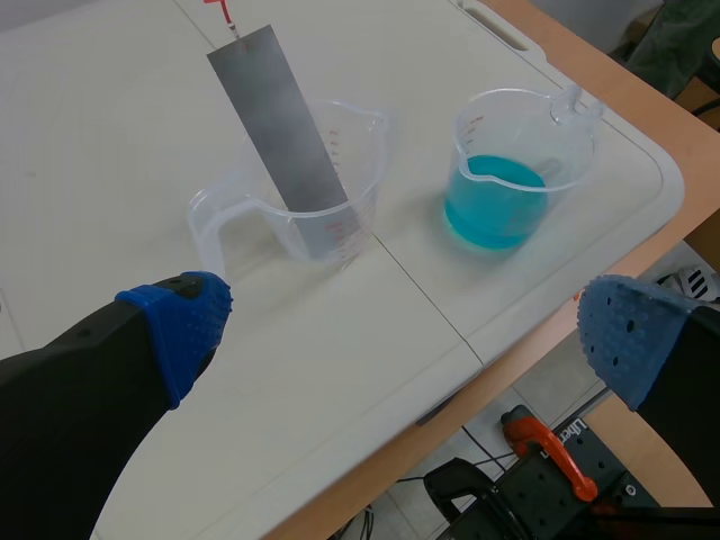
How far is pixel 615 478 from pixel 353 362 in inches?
13.35

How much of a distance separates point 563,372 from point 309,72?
994 mm

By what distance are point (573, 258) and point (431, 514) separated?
0.870 m

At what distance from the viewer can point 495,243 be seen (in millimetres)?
332

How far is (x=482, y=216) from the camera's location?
0.307 meters

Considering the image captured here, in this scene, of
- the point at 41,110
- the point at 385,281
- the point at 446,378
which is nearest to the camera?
the point at 446,378

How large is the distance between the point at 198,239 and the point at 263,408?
0.135 meters

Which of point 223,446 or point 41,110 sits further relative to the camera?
point 41,110

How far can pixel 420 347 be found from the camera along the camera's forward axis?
1.008 feet

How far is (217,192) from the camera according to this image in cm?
34.9

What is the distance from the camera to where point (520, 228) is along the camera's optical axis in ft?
1.042

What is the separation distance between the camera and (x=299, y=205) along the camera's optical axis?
1.039 ft

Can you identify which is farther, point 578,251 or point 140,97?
point 140,97

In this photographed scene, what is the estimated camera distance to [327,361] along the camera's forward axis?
0.988ft

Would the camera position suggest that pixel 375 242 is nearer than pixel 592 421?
Yes

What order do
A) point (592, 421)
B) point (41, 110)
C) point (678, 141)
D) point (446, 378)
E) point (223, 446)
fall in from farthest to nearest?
point (678, 141) > point (592, 421) > point (41, 110) > point (446, 378) > point (223, 446)

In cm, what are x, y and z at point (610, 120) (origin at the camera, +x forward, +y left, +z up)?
(41.4, -23.3, 14.9)

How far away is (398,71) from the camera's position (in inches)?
17.18

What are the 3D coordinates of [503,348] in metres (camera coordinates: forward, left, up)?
(0.309, -0.098, -0.049)

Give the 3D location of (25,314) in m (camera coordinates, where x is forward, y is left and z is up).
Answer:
(0.309, 0.238, -0.025)

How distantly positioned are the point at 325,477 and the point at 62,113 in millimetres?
392

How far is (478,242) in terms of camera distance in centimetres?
33.5

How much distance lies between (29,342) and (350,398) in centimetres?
22.2
